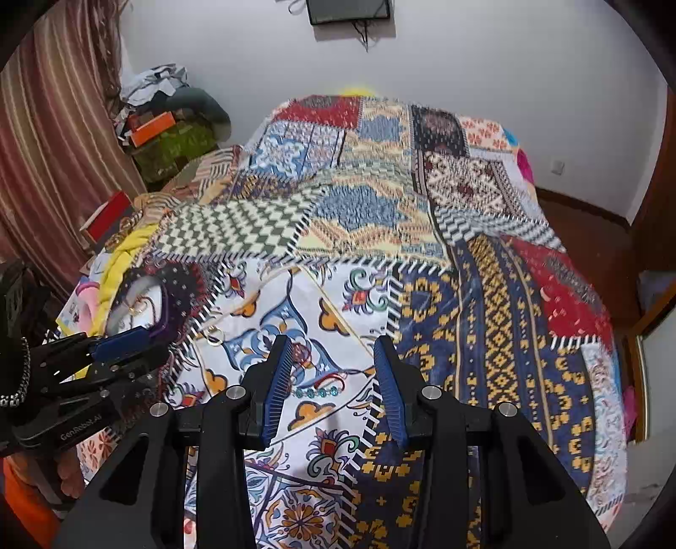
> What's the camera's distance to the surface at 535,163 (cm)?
108.5 cm
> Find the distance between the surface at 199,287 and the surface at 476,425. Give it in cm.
31.6 cm
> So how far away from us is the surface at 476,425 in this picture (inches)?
2.4 in
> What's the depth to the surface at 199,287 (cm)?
29.7 cm
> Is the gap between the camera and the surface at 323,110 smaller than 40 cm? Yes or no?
no
